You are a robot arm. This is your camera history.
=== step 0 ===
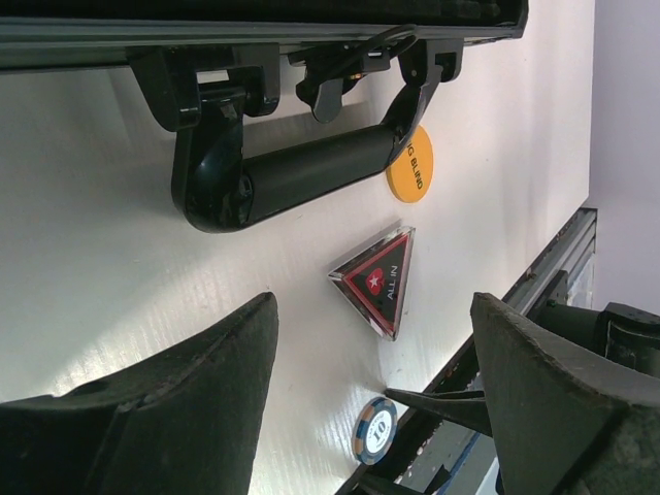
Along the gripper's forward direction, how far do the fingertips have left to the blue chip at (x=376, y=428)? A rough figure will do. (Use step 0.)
Something like 6 mm.
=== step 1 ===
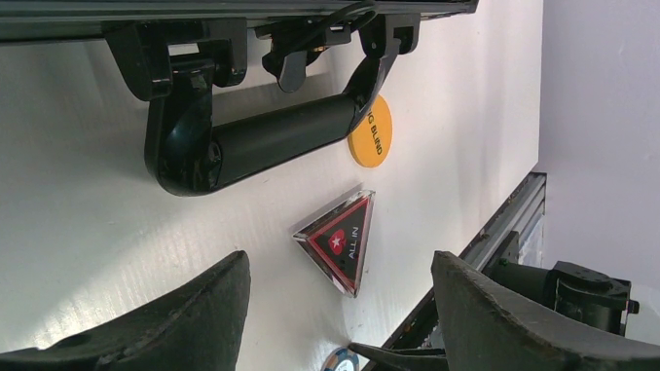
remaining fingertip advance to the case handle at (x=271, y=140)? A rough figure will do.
Roughly 54 mm.
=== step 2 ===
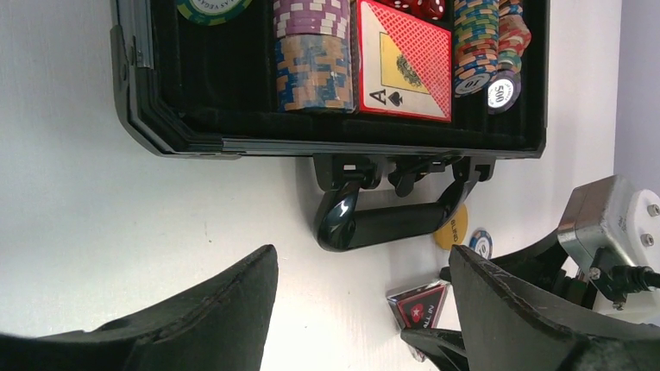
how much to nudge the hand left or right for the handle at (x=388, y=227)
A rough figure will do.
Probably 16 mm to the right.
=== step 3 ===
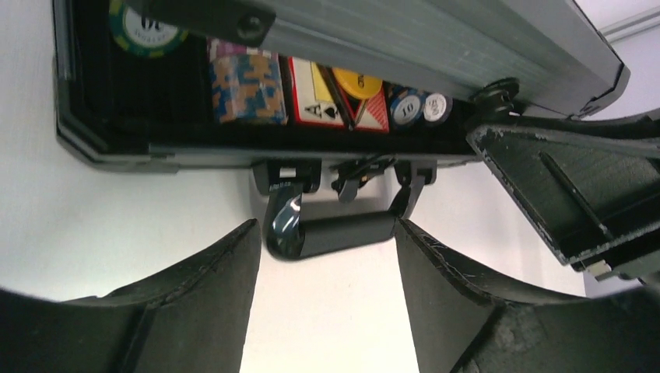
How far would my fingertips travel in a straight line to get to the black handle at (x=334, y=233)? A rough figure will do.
It's 82 mm.
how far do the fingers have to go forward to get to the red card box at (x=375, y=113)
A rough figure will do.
115 mm ahead.
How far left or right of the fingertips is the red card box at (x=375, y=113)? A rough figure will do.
34 mm to the right, approximately.
